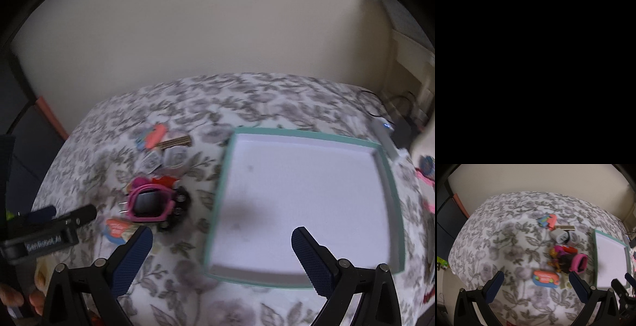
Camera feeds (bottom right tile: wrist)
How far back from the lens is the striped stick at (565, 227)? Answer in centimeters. 26.0 centimeters
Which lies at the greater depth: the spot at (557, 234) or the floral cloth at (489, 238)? the floral cloth at (489, 238)
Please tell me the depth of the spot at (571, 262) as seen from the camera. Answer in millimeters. 158 millimeters
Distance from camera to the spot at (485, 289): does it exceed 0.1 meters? no
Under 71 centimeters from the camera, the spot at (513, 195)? yes
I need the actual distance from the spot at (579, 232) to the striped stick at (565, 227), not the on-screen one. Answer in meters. 0.064 meters
